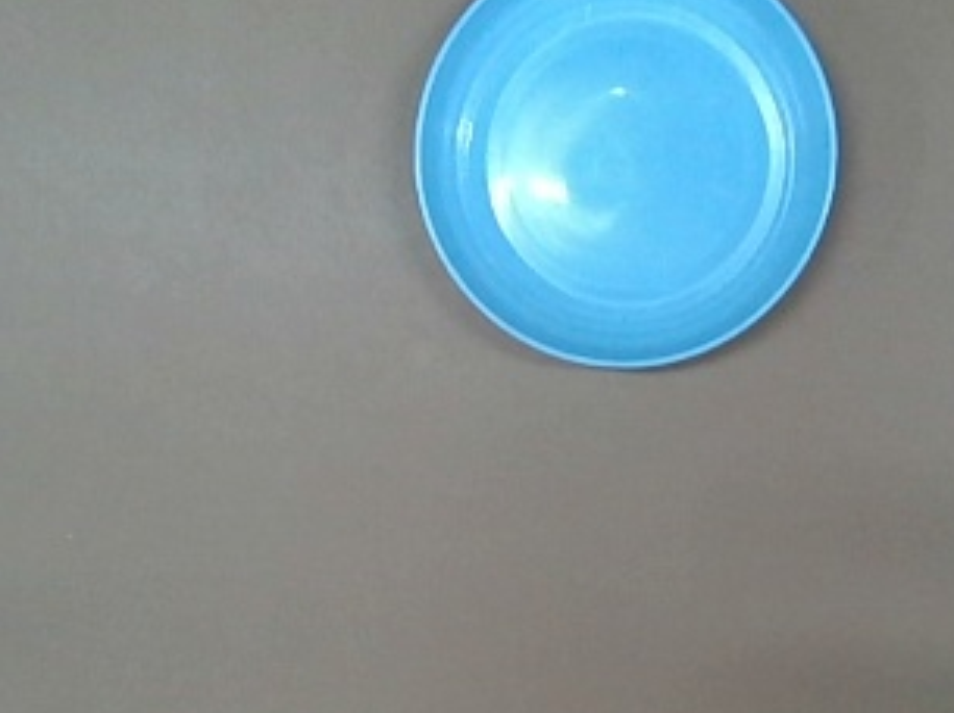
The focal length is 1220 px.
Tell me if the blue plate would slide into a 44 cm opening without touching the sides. Yes.
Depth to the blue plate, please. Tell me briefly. It's 58.9 cm away.
